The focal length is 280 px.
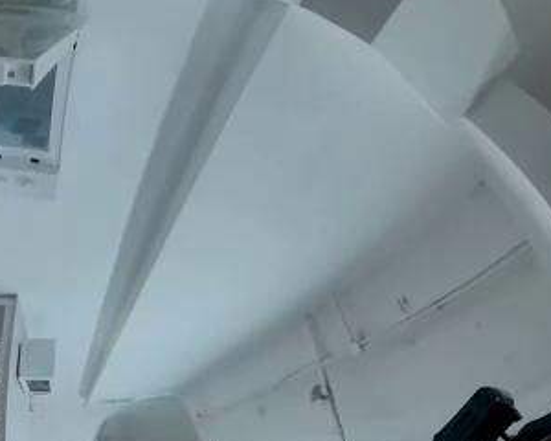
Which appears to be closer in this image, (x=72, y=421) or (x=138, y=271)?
(x=138, y=271)

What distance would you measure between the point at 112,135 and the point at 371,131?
3.155 ft

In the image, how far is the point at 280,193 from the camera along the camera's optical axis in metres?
1.232

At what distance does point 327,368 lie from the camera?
7.116ft

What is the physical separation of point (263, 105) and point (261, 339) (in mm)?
2225

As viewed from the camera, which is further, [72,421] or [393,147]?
[72,421]

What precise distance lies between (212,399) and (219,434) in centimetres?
49.1

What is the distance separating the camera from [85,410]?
2912mm

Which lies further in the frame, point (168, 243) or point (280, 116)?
point (168, 243)

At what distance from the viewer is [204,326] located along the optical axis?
6.445ft

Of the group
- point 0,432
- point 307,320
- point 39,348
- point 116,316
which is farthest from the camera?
point 307,320

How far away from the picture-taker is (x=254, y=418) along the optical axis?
2.587 metres

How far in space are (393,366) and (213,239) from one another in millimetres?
1586

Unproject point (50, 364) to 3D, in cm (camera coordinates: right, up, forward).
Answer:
(-133.4, -83.9, 113.8)

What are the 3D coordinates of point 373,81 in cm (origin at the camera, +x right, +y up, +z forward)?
(35.1, 47.4, 100.9)

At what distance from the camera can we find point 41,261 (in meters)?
1.080

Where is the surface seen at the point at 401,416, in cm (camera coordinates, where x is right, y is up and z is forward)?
(98.2, -123.6, 168.9)

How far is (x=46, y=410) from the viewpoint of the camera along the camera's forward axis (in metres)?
2.468

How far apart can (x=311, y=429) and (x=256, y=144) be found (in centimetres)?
230.3

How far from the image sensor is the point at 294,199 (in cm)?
129.1

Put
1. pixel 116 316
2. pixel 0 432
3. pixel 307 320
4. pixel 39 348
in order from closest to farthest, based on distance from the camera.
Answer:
pixel 0 432 → pixel 39 348 → pixel 116 316 → pixel 307 320

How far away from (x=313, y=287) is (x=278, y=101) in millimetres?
1417

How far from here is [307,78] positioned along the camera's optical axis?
911 millimetres
